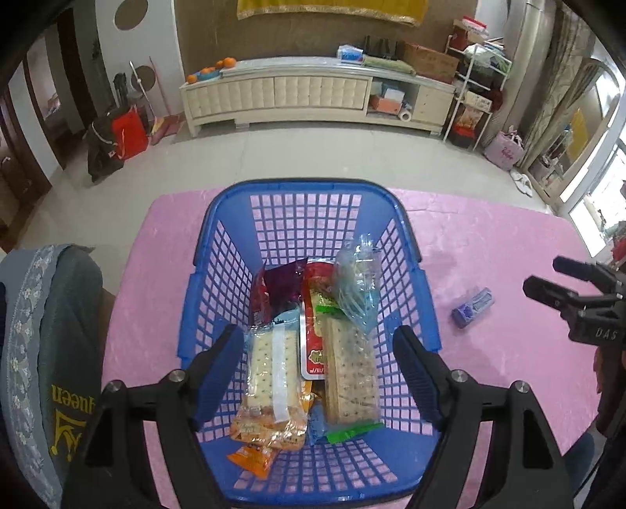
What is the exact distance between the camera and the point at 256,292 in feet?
0.845

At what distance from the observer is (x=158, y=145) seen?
1.203 m

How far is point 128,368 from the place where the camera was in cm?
21.5

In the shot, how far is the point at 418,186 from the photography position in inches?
41.61

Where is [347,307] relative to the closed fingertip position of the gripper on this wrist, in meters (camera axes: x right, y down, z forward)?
(0.028, 0.003, 0.075)

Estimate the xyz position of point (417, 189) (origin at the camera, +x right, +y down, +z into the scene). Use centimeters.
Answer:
(48.9, -35.3, 104.6)

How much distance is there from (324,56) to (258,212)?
5.049 feet

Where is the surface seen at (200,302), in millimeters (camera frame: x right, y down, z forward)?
(-84, 28, 157)

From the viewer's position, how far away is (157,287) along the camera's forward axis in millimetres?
278

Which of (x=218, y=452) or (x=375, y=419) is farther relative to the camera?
(x=375, y=419)

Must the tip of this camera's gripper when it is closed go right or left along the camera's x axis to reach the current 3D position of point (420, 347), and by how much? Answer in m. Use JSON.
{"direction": "right", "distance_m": 0.043}

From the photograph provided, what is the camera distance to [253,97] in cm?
108.7

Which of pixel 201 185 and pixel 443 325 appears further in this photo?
pixel 201 185

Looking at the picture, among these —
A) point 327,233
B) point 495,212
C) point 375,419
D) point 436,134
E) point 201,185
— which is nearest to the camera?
point 375,419

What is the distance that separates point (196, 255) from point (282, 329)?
0.106 meters

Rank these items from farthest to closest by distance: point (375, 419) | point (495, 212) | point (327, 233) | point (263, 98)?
point (263, 98), point (495, 212), point (327, 233), point (375, 419)

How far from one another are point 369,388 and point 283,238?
17.9 cm

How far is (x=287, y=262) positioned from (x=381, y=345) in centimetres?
15.0

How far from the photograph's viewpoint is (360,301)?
0.648 ft

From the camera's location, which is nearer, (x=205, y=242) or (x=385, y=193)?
(x=205, y=242)

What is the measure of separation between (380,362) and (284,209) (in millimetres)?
177

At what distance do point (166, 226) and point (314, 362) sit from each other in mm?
313

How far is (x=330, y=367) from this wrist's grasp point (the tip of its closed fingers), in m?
0.090

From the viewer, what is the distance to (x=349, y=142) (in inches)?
47.38

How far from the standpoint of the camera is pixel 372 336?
224mm

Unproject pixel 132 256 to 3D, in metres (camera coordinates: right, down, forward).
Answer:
(-0.293, -0.010, 0.301)

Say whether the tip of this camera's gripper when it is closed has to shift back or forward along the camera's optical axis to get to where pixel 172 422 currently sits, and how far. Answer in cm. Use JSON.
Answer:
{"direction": "back", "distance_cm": 8.2}
